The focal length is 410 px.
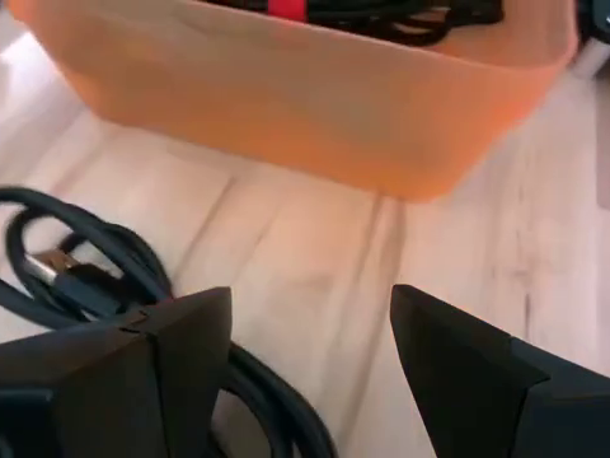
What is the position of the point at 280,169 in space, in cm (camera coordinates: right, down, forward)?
(-1.0, -2.4, 16.8)

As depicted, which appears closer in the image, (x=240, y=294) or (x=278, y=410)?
(x=278, y=410)

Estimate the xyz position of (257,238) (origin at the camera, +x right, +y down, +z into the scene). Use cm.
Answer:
(-1.8, 0.4, 15.1)

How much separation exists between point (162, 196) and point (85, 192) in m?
0.030

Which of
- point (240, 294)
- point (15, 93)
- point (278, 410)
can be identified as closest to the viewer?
point (278, 410)

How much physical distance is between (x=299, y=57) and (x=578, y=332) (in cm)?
12.6

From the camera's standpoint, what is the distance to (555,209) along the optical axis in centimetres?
16.6

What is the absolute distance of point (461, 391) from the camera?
7.4 cm

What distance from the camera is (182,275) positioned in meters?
0.141

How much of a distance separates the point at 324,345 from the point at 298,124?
76mm

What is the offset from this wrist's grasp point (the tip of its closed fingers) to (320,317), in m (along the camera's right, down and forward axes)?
(0.004, 0.009, 0.027)

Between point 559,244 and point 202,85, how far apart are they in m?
0.142

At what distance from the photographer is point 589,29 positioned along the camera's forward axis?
0.203 meters

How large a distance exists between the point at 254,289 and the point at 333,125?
0.062 metres

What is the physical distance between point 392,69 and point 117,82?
0.339 ft

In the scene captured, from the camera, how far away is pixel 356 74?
123 millimetres

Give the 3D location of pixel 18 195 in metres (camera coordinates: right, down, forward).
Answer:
(-0.102, -0.012, 0.137)

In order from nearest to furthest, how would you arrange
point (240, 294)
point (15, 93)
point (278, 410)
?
point (278, 410)
point (240, 294)
point (15, 93)

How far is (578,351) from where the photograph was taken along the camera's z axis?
0.138 m

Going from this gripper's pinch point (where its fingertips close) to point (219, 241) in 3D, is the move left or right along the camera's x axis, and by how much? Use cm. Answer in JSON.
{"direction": "left", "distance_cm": 3.3}

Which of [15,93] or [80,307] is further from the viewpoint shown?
[15,93]

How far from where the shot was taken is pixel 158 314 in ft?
0.243

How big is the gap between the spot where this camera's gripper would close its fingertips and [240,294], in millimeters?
37

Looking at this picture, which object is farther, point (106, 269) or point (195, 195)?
point (195, 195)

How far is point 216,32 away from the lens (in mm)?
121

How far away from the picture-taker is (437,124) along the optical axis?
0.131 metres

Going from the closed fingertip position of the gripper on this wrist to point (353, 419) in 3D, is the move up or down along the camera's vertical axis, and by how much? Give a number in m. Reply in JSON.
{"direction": "down", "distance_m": 0.036}
